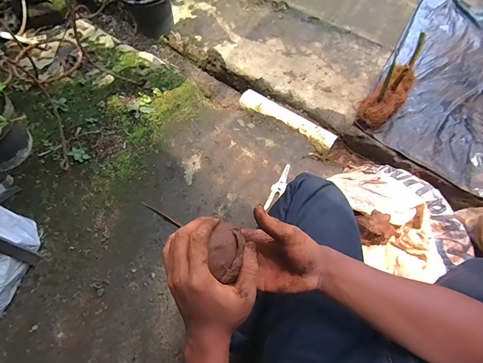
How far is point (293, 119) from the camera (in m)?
1.071
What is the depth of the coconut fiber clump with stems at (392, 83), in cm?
98.5
